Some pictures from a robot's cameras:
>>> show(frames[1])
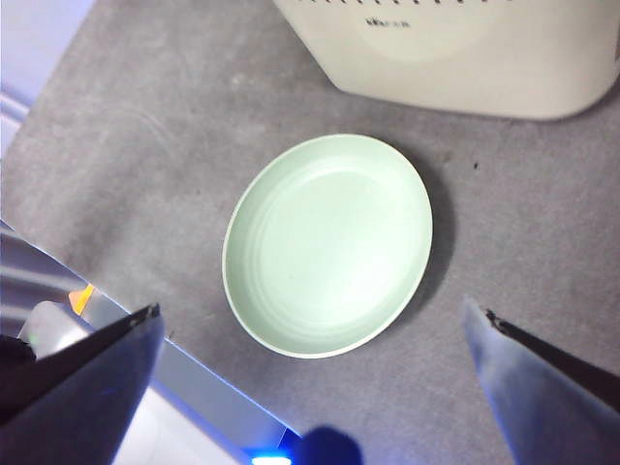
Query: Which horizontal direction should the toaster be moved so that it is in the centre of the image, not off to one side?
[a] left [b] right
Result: [a]
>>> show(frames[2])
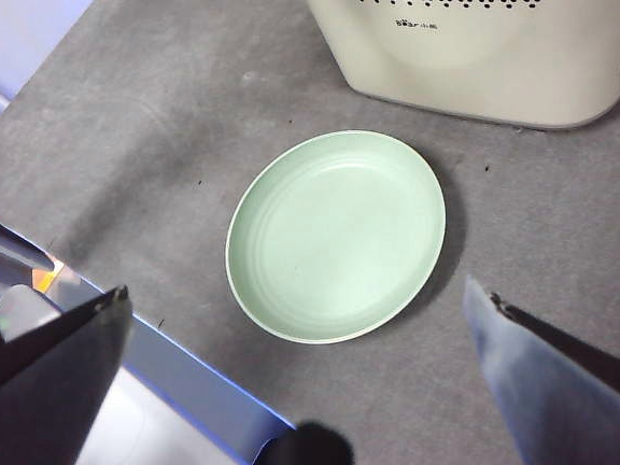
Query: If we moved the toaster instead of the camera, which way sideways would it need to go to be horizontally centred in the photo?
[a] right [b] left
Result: [b]
